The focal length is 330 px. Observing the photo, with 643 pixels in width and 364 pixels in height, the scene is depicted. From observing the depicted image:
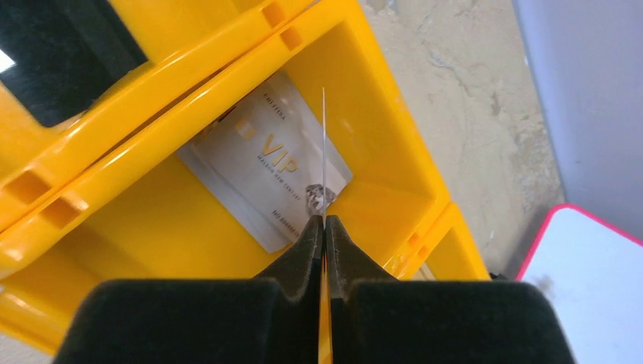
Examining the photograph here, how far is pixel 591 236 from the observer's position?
35.9 cm

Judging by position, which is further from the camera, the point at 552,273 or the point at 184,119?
the point at 552,273

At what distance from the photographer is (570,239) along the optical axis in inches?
14.16

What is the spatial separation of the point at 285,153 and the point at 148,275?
0.321 feet

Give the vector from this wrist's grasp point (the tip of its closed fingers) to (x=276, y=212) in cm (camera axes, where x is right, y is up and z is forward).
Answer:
(-2.9, 0.0, 4.7)

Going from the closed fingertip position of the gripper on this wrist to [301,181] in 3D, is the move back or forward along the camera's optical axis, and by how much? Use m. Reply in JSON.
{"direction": "forward", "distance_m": 0.052}

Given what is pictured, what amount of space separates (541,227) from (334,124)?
0.306m

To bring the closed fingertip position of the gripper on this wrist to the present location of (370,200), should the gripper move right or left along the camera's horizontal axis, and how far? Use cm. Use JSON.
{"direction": "right", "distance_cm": 2.8}

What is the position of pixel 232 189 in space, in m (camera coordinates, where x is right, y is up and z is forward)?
(-0.053, -0.001, 0.183)

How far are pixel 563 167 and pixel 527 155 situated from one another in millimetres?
112

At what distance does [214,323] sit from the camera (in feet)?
0.104

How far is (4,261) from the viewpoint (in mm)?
83

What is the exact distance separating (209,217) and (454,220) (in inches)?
5.32

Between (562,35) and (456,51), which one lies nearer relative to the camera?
(456,51)

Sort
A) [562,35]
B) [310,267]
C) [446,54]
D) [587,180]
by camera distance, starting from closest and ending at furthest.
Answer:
[310,267] < [446,54] < [562,35] < [587,180]

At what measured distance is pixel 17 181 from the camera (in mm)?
82

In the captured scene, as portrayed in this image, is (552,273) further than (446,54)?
Yes

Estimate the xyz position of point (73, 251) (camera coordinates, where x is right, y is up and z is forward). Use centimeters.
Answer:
(-11.9, -3.0, 15.2)

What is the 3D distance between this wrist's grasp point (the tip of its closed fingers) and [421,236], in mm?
54

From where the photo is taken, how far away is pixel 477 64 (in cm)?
29.5

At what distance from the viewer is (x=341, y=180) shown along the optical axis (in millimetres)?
218

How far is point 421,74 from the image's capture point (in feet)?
0.852

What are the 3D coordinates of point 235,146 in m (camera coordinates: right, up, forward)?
(-0.050, 0.022, 0.177)

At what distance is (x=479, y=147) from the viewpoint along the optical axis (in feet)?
1.032

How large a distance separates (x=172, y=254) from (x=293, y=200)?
0.238 feet

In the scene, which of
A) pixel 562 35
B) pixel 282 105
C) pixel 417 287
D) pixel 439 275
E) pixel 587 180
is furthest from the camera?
pixel 587 180
